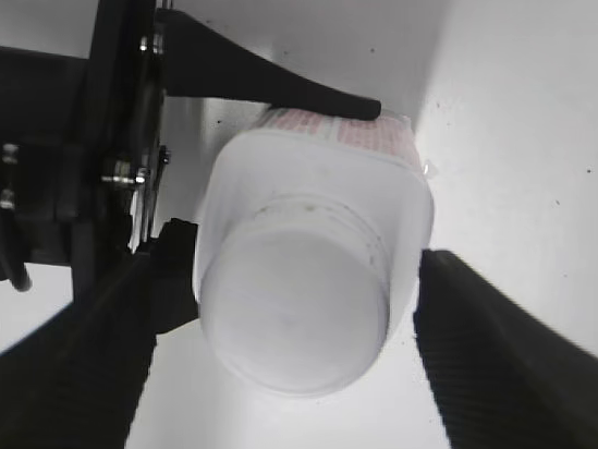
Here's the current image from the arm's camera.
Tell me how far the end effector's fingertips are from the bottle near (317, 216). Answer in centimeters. 2.0
